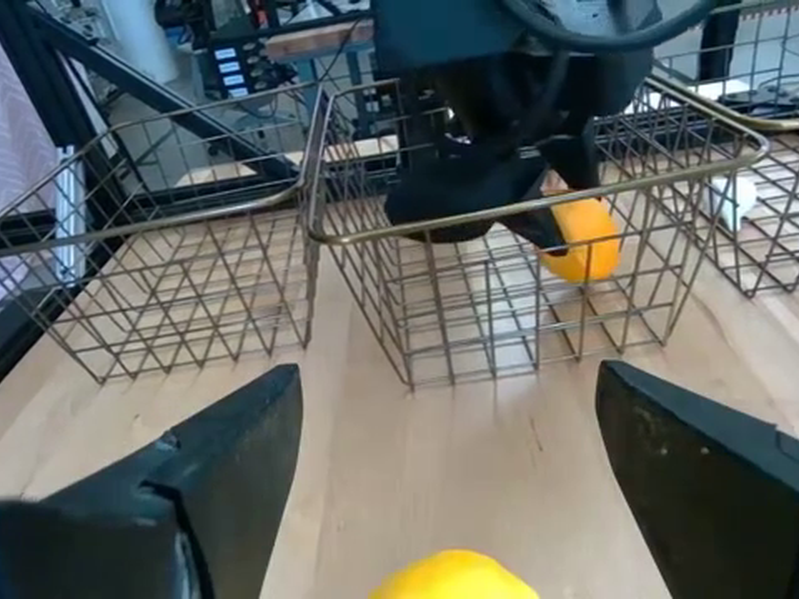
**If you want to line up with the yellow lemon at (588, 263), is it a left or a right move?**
right

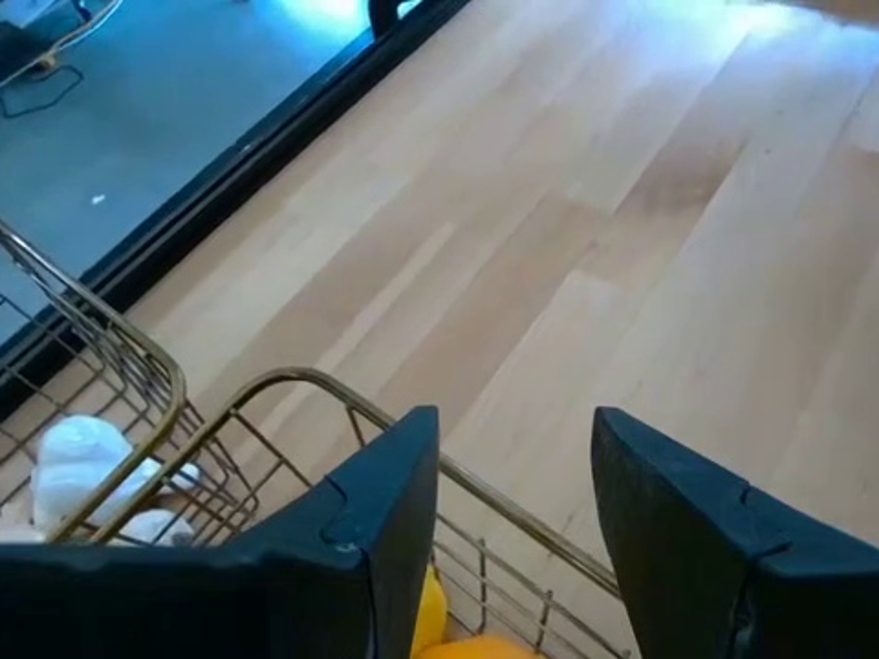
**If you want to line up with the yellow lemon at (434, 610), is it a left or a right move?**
left

